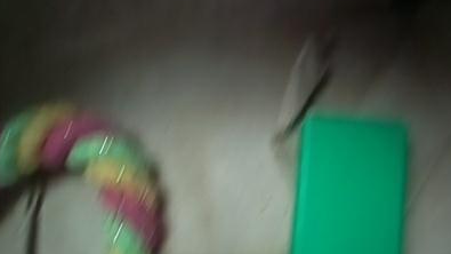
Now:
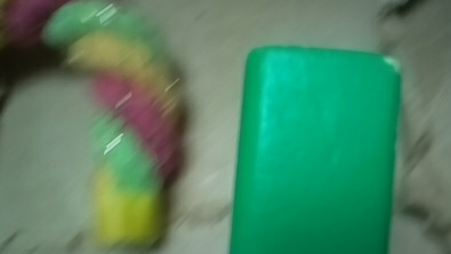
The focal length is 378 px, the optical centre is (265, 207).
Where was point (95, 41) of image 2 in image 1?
[99, 167]
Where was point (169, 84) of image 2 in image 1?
[149, 184]
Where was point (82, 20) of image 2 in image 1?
[89, 154]
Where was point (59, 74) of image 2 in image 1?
[76, 181]
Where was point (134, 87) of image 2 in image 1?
[126, 195]
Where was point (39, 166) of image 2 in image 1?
[70, 244]
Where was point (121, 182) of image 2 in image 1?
out of view
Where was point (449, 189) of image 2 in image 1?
hidden
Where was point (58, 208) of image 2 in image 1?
out of view
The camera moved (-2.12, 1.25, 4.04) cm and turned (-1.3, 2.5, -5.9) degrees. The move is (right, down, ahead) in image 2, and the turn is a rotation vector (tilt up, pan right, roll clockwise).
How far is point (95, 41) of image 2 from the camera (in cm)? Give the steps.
Match in image 1: (99, 167)
Lens distortion: too large to triangulate
Estimated depth ≈ 7.2 cm
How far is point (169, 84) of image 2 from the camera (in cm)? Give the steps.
Match in image 1: (149, 184)
Lens distortion: small
Without the rotation = (149, 184) rotated by (1.3, -2.5, 5.9) degrees = (134, 162)
Shift in y = 162 - 84 = 78 px
Pixels from centre = 162 - 207 = -45 px
Depth = (focal length * move down - pixels from centre * move ahead) / shift = (378 * 1.25 - (-45) * 4.04) / 78 = (472.5 - (-181.8)) / 78 = 654.3 / 78 = 8.4 cm
